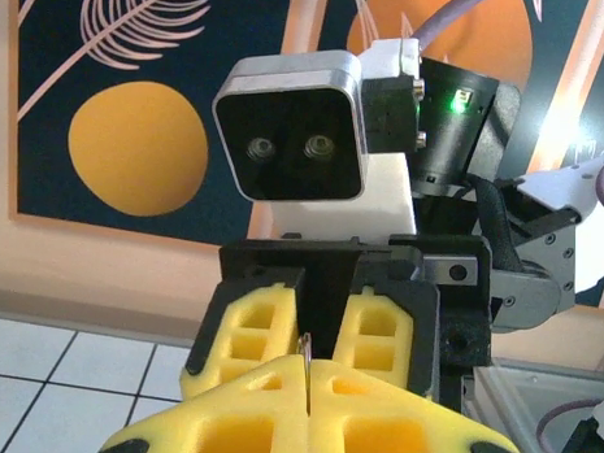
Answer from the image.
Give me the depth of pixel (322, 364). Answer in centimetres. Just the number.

8.9

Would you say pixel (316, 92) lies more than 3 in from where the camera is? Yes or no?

yes

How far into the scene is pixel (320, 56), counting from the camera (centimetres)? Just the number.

15.1

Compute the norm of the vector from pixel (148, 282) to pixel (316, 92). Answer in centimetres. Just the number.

63.5

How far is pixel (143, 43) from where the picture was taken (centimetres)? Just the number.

59.9

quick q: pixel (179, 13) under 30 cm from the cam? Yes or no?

no

